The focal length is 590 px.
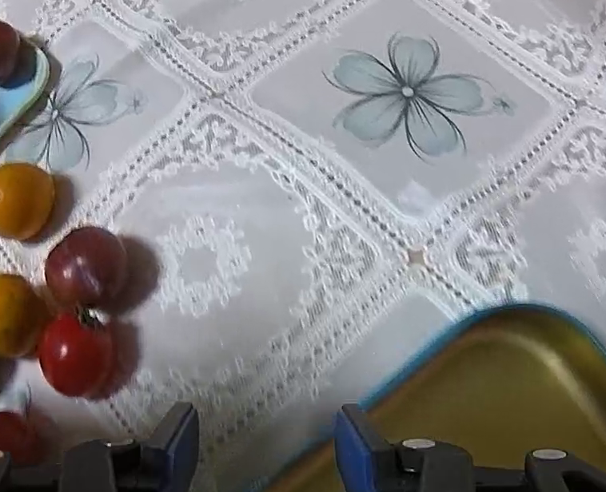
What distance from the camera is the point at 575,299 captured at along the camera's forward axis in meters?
0.219

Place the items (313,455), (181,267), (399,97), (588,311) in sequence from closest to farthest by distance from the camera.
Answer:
(313,455) → (588,311) → (181,267) → (399,97)

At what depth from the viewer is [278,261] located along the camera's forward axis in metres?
0.243

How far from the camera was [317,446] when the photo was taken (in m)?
0.191

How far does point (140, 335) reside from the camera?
235 millimetres

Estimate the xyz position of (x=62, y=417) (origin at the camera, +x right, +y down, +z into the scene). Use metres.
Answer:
(-0.100, 0.071, 0.227)

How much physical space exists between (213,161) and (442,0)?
158 mm

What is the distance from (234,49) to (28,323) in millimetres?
169

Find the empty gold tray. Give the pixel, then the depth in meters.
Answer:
[536,379], 0.216 meters

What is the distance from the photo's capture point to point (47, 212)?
0.260 metres

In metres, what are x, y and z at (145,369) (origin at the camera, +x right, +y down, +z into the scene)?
(-0.063, 0.049, 0.229)

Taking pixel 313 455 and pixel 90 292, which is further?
pixel 90 292

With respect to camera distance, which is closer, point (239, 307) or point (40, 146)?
point (239, 307)

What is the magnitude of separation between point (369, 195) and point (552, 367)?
4.03 inches

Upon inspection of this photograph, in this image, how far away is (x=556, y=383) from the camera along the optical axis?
215mm

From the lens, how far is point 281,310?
23.4 centimetres

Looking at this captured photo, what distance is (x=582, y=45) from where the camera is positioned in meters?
0.266

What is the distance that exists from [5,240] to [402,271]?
0.188 metres
